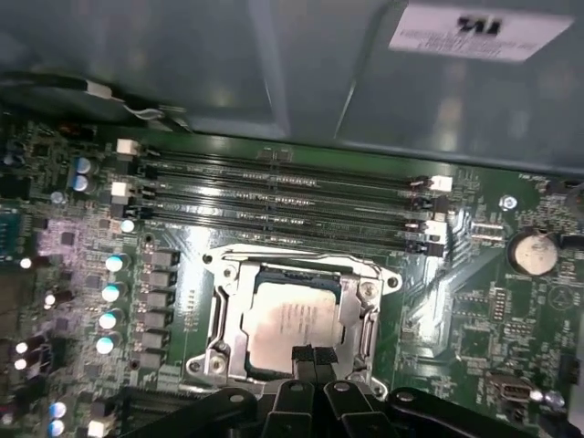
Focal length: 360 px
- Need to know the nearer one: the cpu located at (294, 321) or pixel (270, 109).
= pixel (270, 109)
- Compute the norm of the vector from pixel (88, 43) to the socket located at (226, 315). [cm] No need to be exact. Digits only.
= 13
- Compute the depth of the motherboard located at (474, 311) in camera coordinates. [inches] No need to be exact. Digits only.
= 7
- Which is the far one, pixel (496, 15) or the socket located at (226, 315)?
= socket located at (226, 315)
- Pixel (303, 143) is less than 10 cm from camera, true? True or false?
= False
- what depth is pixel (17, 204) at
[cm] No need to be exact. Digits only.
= 19
